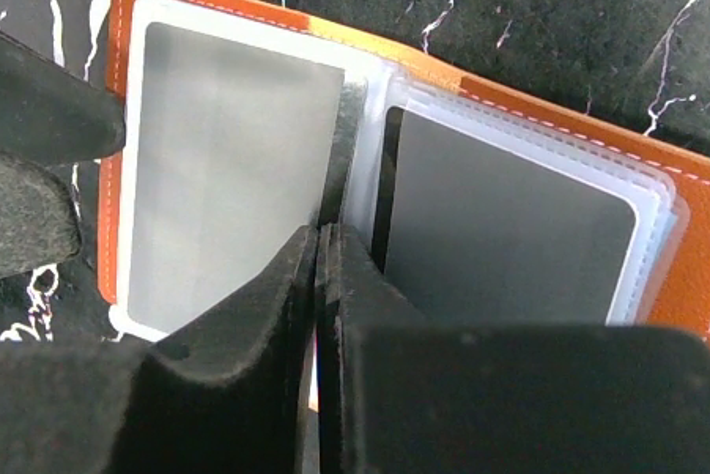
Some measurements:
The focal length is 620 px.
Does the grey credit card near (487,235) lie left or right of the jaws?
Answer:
Right
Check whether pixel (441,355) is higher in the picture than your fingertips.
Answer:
No
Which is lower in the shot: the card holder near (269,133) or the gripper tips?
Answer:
The gripper tips
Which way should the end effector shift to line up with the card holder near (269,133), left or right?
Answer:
Left
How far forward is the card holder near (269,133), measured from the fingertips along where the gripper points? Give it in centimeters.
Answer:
Approx. 1.7 cm
